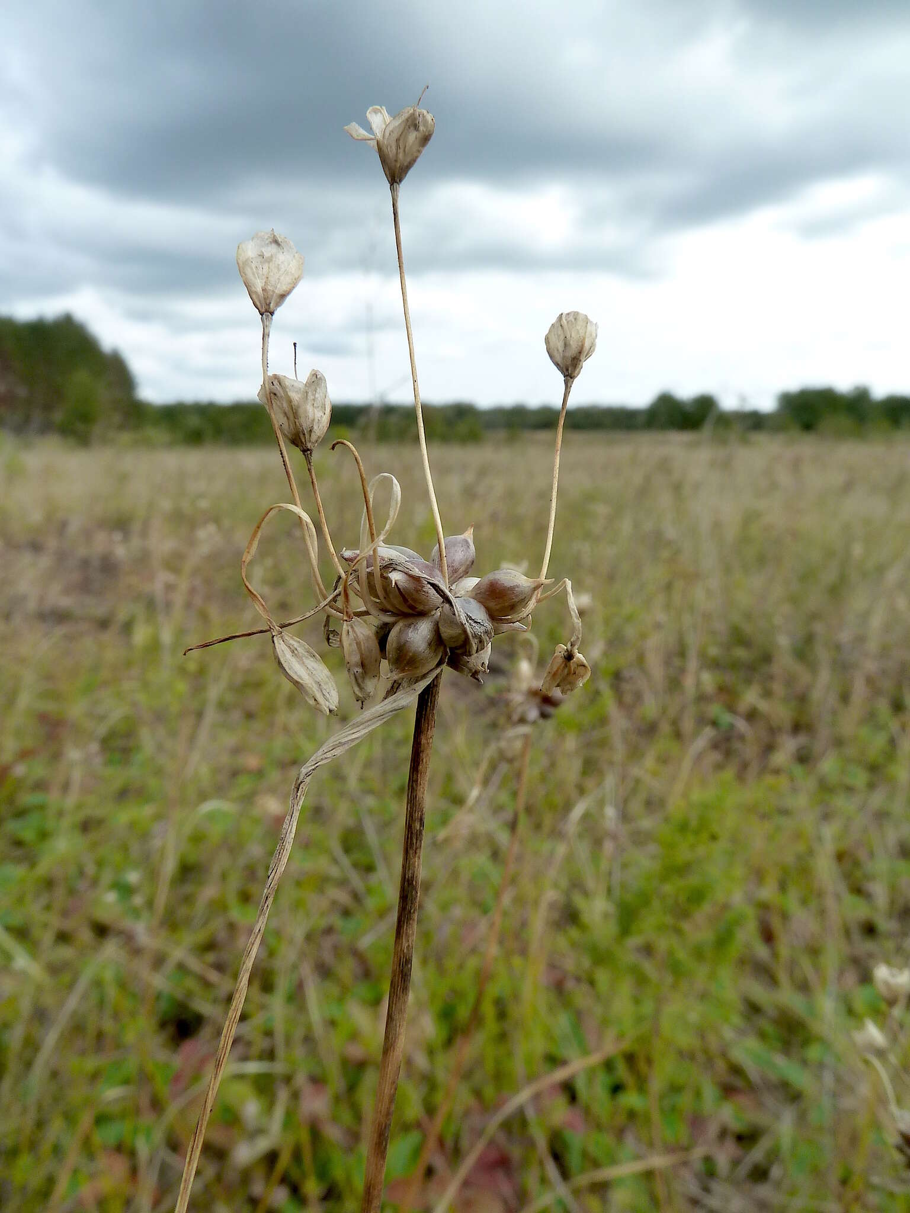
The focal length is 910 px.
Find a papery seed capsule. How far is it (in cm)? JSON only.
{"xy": [300, 408], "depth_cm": 7.3}
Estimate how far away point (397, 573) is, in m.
0.075
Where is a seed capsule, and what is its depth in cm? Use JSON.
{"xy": [396, 138], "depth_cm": 7.6}
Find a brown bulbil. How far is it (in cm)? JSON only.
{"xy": [361, 656], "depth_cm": 7.8}
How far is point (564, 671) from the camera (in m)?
0.085
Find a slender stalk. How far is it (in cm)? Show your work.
Location: (416, 393)
Endpoints: (394, 186), (445, 583)
Span in pixels = √((445 - 394)² + (583 - 186)²) = 400 px
Real span ≈ 3.3 cm
Depth = focal length × real span / span in pixels = 910 × 3.3 / 400 = 7.5 cm
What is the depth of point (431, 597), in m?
0.075
